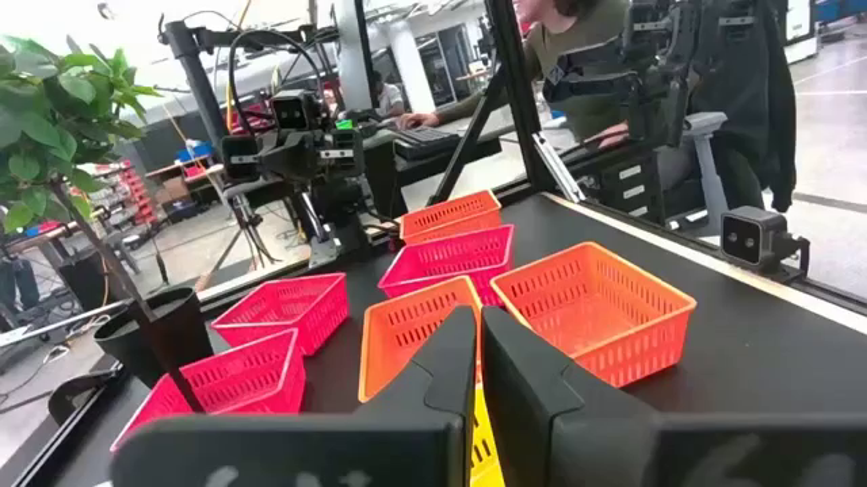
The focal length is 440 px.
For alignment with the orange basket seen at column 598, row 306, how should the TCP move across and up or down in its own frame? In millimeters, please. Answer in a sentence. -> The alignment correction needed for the orange basket seen at column 598, row 306 in the gripper frame is 159 mm to the right and 161 mm down.
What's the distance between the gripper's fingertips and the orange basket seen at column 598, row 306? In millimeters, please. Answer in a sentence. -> The gap between the jaw tips and the orange basket seen at column 598, row 306 is about 390 mm.
